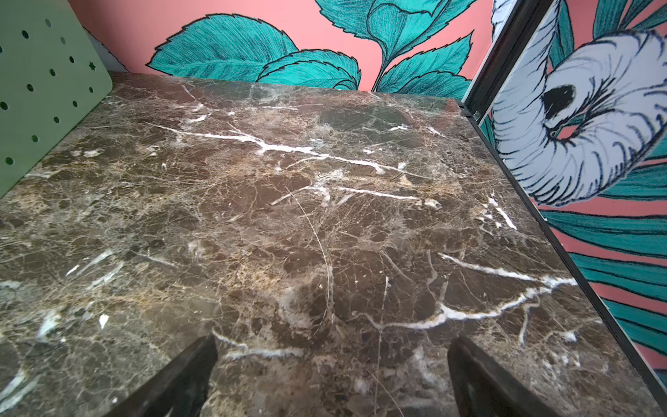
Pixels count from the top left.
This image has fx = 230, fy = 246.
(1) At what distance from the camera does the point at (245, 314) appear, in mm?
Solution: 158 millimetres.
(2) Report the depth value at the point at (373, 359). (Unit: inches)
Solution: 5.9 inches.
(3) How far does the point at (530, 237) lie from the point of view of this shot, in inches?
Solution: 8.8 inches.
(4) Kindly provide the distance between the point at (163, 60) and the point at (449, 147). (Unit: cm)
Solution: 44.5 centimetres.
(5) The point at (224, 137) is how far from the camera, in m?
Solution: 0.269 metres.
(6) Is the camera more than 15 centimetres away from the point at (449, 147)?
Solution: Yes.
